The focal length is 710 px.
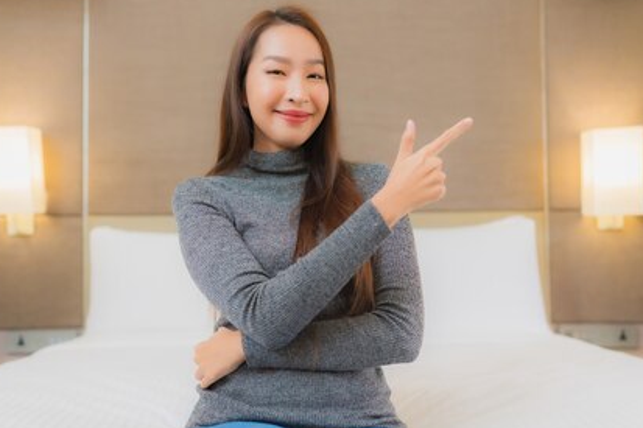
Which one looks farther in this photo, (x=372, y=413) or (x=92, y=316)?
(x=92, y=316)

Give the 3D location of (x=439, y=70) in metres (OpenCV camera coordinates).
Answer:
(0.48, -0.58, 2.92)

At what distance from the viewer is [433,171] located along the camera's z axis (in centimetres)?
113

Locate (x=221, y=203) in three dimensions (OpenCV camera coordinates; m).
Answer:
(-0.18, -0.02, 1.28)

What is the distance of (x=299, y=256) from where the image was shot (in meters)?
1.22

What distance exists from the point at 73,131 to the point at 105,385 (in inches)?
56.4

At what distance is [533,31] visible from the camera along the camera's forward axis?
2918 millimetres

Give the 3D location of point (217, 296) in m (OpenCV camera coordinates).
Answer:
(-0.17, 0.13, 1.15)

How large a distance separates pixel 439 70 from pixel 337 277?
204 cm

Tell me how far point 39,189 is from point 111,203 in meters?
0.27

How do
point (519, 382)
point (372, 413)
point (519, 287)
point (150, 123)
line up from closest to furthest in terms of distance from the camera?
point (372, 413) → point (519, 382) → point (519, 287) → point (150, 123)

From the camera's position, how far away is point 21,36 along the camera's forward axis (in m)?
2.85

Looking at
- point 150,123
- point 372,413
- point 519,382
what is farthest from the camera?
point 150,123

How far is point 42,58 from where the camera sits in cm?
285

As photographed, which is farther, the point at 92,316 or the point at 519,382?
the point at 92,316

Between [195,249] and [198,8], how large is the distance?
6.31 feet

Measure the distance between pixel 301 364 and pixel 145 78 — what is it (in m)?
2.02

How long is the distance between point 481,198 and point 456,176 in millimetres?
134

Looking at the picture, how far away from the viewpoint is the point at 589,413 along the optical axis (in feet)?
4.44

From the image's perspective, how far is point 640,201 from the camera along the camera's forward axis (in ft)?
8.83

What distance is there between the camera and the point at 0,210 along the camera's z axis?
2643 millimetres

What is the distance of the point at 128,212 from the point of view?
9.31 feet

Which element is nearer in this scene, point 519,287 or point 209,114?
point 519,287
